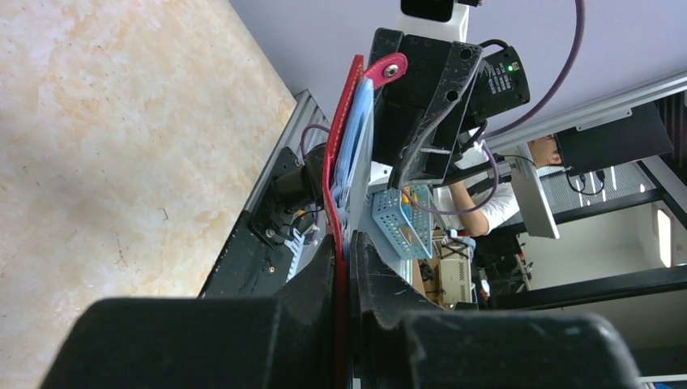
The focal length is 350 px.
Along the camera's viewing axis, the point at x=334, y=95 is 79 centimeters out.
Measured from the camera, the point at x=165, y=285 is 36 centimeters away.
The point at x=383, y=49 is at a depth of 26 centimeters.
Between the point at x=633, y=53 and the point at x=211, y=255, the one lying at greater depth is the point at x=633, y=53.
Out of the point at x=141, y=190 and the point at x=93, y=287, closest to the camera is the point at x=93, y=287.
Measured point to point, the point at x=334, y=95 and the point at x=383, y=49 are 55 centimeters apart.
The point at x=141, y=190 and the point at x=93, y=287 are 11 centimeters apart.
